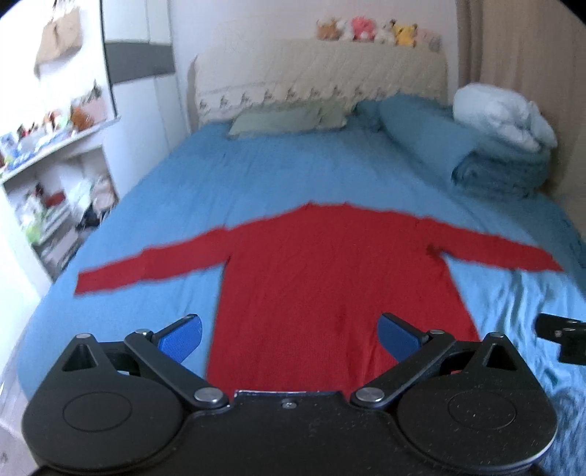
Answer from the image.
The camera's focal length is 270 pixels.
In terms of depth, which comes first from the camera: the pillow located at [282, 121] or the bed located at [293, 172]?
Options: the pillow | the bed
the bed
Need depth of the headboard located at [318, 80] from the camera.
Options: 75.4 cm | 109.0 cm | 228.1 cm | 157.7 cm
157.7 cm
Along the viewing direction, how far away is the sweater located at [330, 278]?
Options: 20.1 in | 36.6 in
20.1 in
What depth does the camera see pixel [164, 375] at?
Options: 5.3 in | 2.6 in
2.6 in
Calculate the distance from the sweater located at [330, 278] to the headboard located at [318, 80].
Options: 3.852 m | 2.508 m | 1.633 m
1.633 m
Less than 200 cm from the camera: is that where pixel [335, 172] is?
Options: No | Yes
Yes
